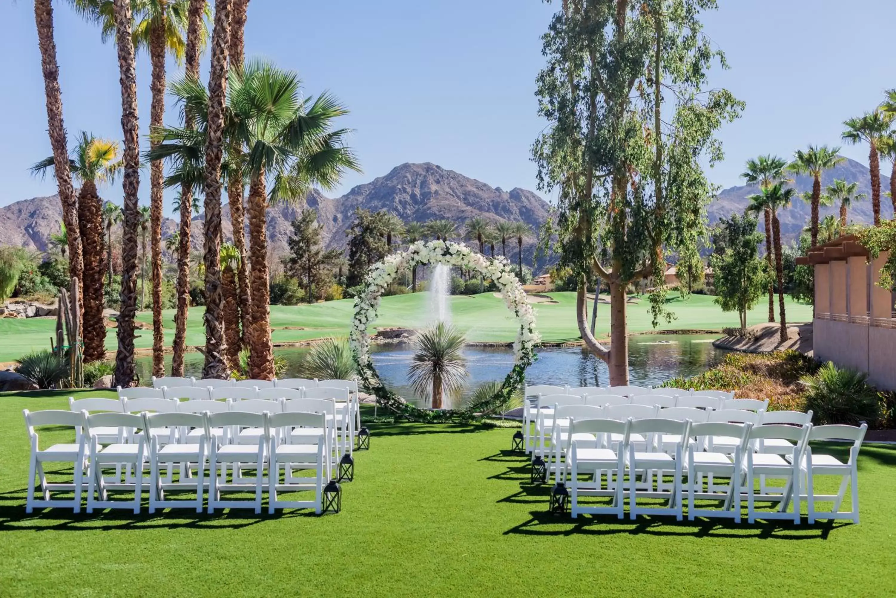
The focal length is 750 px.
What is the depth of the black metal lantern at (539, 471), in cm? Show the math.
Edge pixels: (539, 456), (538, 483)
Physical span ≈ 30.2 cm
Span in pixels = √((539 - 538)² + (483 - 456)²) = 27 px
Distance from the camera = focal length × physical span / span in pixels = 750 × 30.2 / 27 = 838.9 cm
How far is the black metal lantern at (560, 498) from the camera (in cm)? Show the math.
Edge pixels: (561, 482), (557, 513)
Physical span ≈ 28.3 cm
Span in pixels = √((561 - 557)² + (513 - 482)²) = 31 px
Distance from the camera = focal length × physical span / span in pixels = 750 × 28.3 / 31 = 684.7 cm
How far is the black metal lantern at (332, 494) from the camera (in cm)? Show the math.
Edge pixels: (336, 481), (335, 512)
Physical span ≈ 29.1 cm
Span in pixels = √((336 - 335)² + (512 - 481)²) = 31 px
Distance from the camera = focal length × physical span / span in pixels = 750 × 29.1 / 31 = 704.0 cm
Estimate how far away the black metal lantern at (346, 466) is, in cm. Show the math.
Edge pixels: (347, 453), (345, 481)
Physical span ≈ 30.5 cm
Span in pixels = √((347 - 345)² + (481 - 453)²) = 28 px
Distance from the camera = focal length × physical span / span in pixels = 750 × 30.5 / 28 = 817.0 cm
